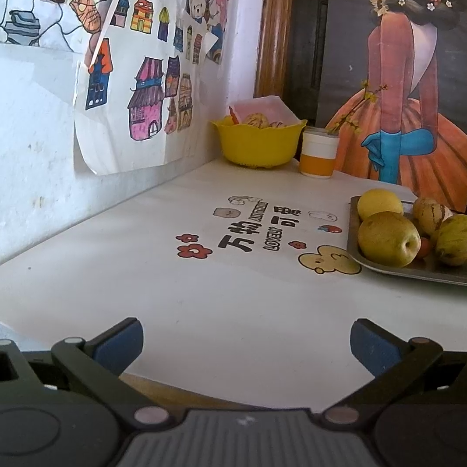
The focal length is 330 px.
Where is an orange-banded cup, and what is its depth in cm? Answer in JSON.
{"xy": [318, 153], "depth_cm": 65.5}
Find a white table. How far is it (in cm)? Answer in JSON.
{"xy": [157, 271], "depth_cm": 23.9}
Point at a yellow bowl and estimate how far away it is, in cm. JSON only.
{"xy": [256, 142], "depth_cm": 63.1}
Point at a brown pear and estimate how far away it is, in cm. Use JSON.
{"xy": [388, 239], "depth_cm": 26.6}
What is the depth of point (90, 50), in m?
0.255
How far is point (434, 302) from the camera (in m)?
0.234
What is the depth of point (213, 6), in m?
0.531
